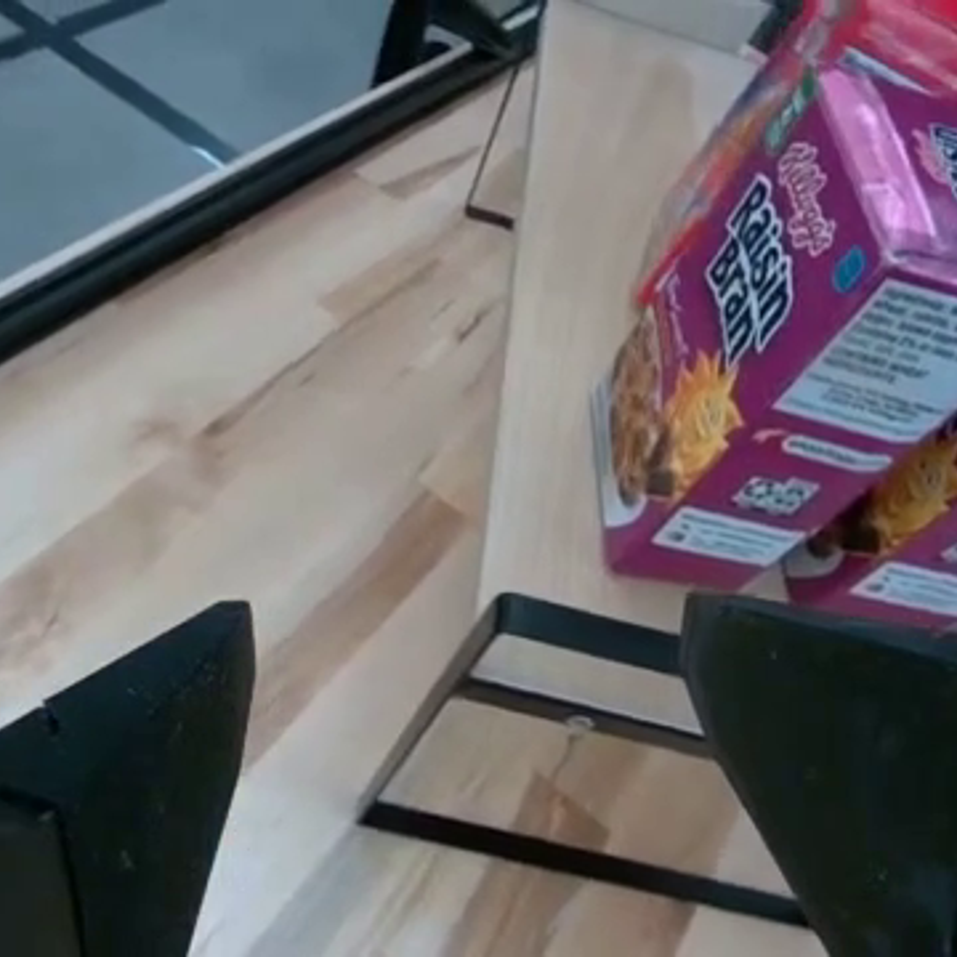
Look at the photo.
- For the next grasp on the orange box at (923, 43), shift left or shift right? Answer in JSON.
- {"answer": "right"}
- In this wrist-cam shot, is the magenta-pink rectangular cardboard cereal box at (859, 293) on the left or the right side of the fingers? Answer in JSON.
- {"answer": "right"}
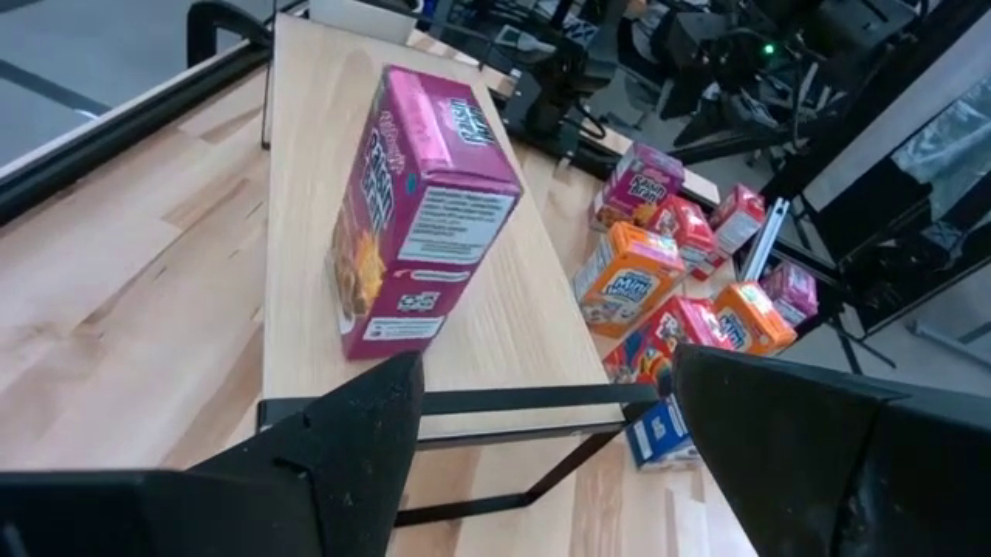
- For the next grasp on the pink box at (431, 192), shift left or shift right? Answer in JSON.
- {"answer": "left"}
- In this wrist-cam shot, is the orange box at (630, 271) on the left or the right side of the fingers? Answer in JSON.
- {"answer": "right"}
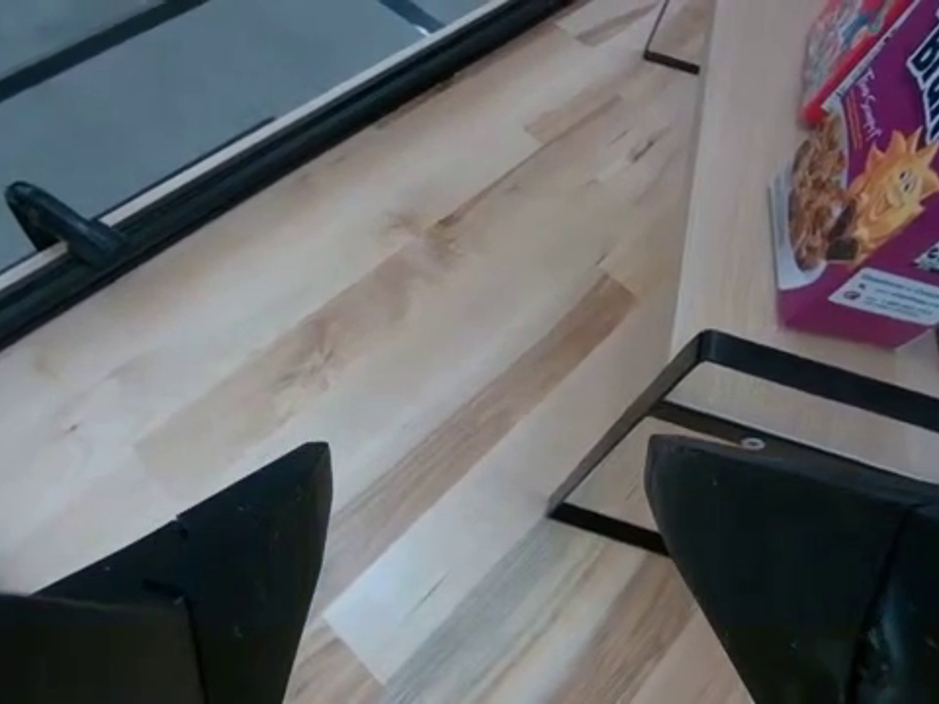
- For the next grasp on the red box at (849, 40), shift left or shift right? Answer in JSON.
- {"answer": "right"}
- In this wrist-cam shot, is the pink box at (912, 186) on the left or the right side of the fingers? Answer in JSON.
- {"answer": "right"}
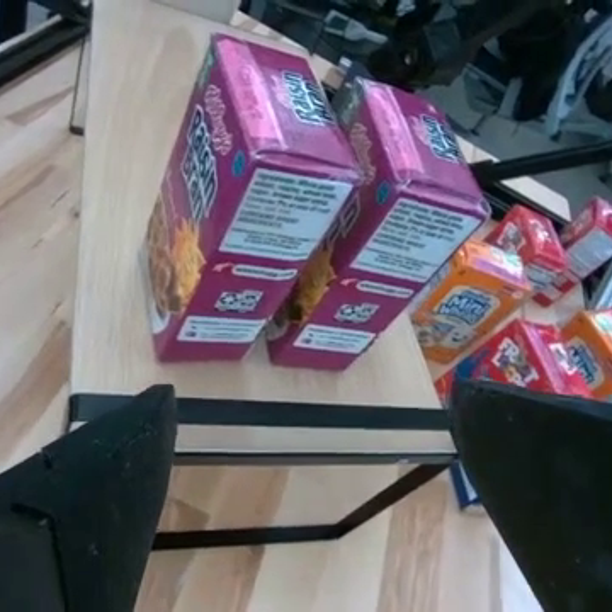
- For the next grasp on the pink box at (415, 211), shift left or shift right? Answer in JSON.
- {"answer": "right"}
- In this wrist-cam shot, is the magenta-pink rectangular cardboard cereal box at (260, 172) on the left or the right side of the fingers? Answer in JSON.
- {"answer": "left"}
